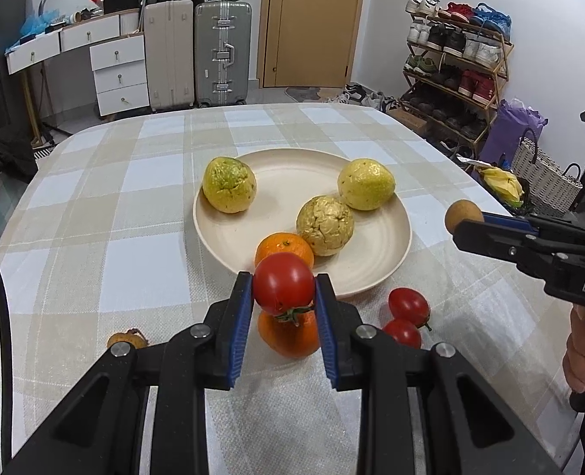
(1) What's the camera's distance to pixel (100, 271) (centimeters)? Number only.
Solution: 21.4
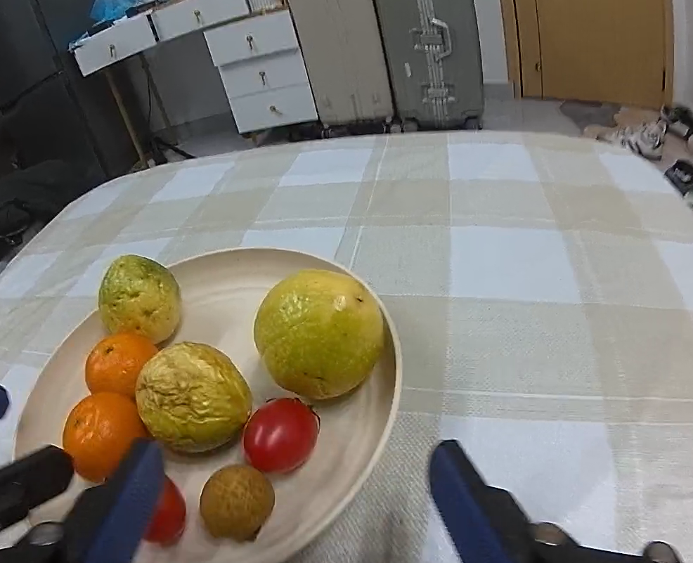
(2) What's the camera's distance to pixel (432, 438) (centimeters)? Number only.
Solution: 17.2
